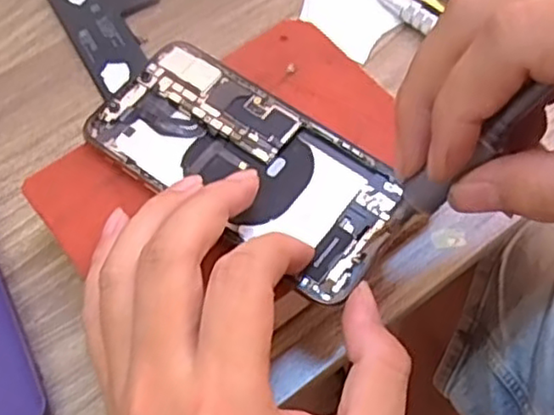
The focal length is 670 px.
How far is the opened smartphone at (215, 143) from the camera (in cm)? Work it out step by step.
Edge pixels: (121, 87), (370, 264)
Real size across the line of sight: about 13.5 cm
Size in the image = sqrt((370 - 121)^2 + (264 - 87)^2) = 305 px
Depth = focal length * real size / size in the image = 670 * 13.5 / 305 = 29.7 cm
